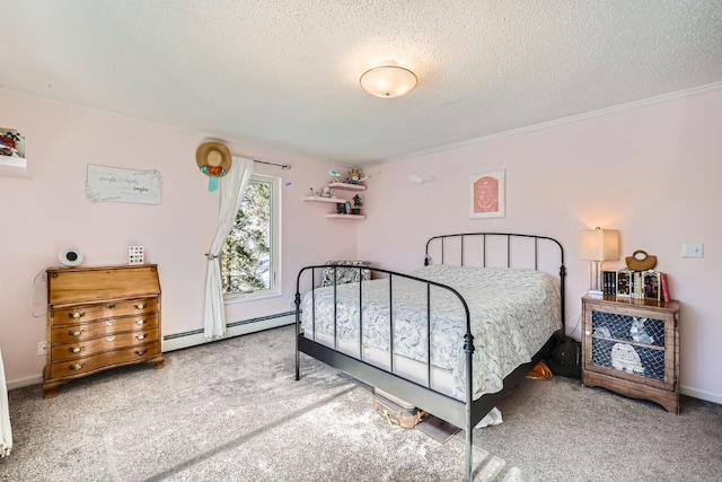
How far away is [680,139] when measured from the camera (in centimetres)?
258

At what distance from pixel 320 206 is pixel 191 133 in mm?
1880

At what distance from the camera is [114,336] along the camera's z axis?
9.12 feet

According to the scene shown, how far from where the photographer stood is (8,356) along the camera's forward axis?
262cm

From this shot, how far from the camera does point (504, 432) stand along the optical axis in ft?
6.66

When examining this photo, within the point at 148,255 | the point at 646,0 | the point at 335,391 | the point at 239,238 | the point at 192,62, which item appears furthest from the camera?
the point at 239,238

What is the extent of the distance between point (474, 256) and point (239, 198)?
283cm

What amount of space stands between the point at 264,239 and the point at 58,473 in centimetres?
286

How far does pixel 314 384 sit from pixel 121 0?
271 cm

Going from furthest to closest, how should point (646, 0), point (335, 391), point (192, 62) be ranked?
1. point (335, 391)
2. point (192, 62)
3. point (646, 0)

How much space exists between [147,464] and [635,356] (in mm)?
3283

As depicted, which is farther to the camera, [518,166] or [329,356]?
[518,166]

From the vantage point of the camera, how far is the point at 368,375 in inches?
85.3

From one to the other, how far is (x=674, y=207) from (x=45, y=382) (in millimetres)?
5026

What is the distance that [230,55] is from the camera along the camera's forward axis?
2.05m

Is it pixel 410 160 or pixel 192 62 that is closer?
pixel 192 62

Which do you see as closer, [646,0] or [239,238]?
[646,0]

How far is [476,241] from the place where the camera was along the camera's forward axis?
3.80m

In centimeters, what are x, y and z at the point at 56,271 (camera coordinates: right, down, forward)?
(-242, 24, 261)

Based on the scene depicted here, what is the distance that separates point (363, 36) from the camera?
1845mm

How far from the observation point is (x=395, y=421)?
6.95ft

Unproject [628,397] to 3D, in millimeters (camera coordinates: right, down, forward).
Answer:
(2008, 1175, 2449)

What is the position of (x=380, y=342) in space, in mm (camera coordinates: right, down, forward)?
(129, 663, 2133)
